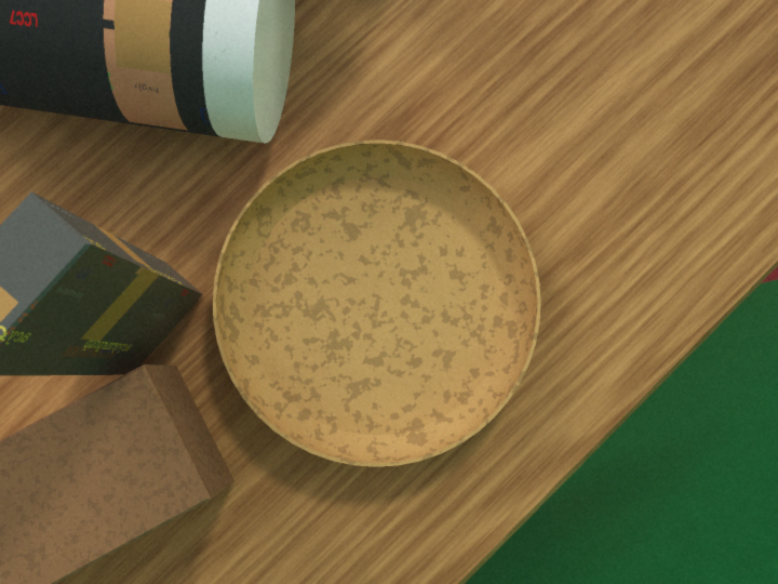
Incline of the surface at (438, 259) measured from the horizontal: 0°
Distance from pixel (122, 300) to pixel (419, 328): 106 mm
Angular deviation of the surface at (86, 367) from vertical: 0°
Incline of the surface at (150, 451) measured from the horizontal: 0°
